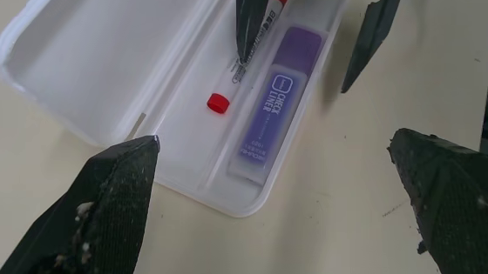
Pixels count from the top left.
Sweeping the purple marker @ (300, 48) farther from the red marker @ (220, 98): fingers go on which side of the purple marker @ (300, 48), left or right, in the camera view?
1. right
2. left
2
If something is placed just right of the purple marker @ (300, 48) in the picture, is it on the side of the purple marker @ (300, 48) that faces the red marker @ (220, 98)?
1. yes
2. no
2
